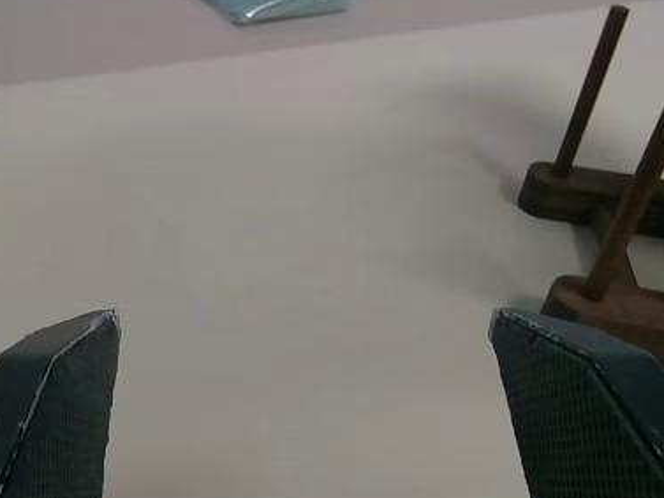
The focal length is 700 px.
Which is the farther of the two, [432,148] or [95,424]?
[432,148]

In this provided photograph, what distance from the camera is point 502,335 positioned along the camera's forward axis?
0.107m

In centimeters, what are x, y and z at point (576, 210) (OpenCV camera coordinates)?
(10.8, -1.7, 32.7)

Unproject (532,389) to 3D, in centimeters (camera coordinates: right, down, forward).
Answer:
(2.6, 1.9, 9.4)

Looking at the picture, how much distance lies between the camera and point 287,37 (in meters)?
0.504

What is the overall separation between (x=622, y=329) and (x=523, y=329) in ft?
0.544

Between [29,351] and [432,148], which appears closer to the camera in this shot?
[29,351]

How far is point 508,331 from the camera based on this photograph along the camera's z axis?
10.5 cm

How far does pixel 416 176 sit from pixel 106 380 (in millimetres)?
269

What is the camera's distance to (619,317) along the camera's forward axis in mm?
246

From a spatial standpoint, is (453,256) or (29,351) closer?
(29,351)

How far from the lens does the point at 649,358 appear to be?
8.1 centimetres

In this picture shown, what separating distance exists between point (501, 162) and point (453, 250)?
3.57 inches

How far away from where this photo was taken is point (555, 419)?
0.086 m

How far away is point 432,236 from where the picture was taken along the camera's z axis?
30.4 centimetres

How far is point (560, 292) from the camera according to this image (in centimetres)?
25.6

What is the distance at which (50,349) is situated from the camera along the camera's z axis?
7.6cm

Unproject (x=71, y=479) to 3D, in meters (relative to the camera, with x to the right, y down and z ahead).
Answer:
(-0.029, 0.026, 0.073)

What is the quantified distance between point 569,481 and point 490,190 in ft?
0.892

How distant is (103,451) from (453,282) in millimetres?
205

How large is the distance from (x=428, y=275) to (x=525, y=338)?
18.4cm
